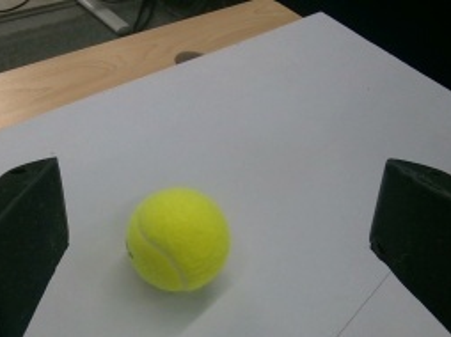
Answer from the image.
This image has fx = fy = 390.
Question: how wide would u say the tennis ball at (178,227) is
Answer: From the image, the width of the tennis ball at (178,227) is estimated at 0.061 m.

